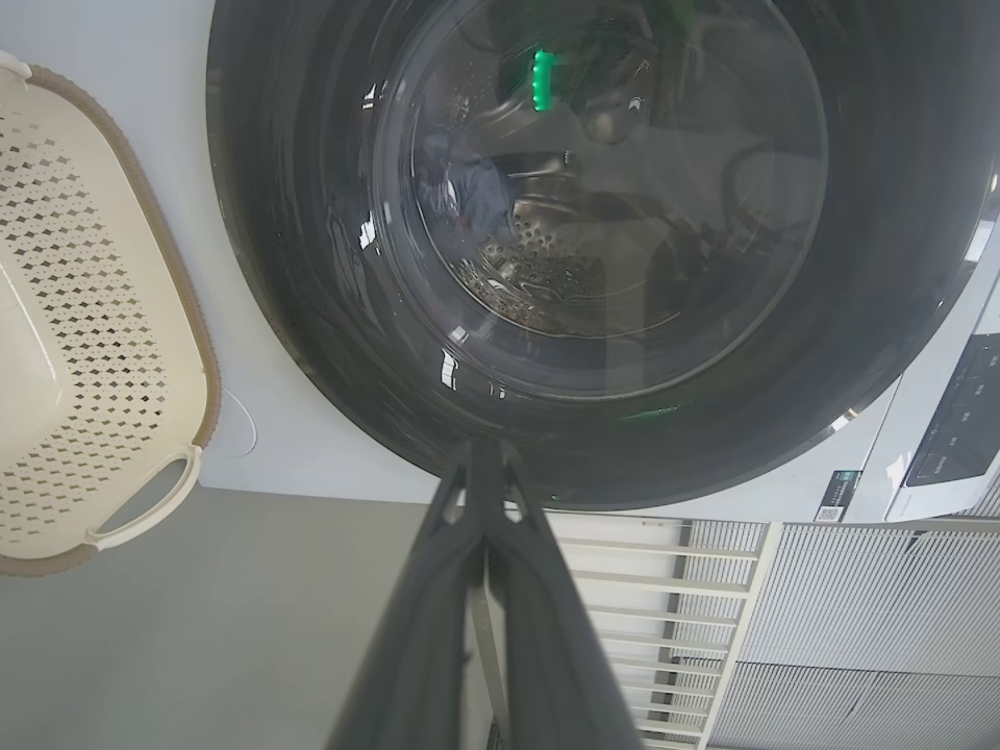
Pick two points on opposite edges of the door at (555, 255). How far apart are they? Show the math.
Physical size ≈ 45.2 cm
Opposite edges: (238, 255), (965, 255)
Size in the image = 965 - 238 = 727 px
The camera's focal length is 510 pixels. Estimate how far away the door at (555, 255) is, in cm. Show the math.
Depth = focal length · physical size / size in the image = 510 · 45.2 / 727 = 31.7 cm
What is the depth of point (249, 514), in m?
0.66
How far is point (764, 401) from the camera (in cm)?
35.8
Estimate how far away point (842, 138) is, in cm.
28.3
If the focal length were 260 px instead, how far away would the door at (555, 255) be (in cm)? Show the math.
Depth = focal length · physical size / size in the image = 260 · 45.2 / 727 = 16.2 cm
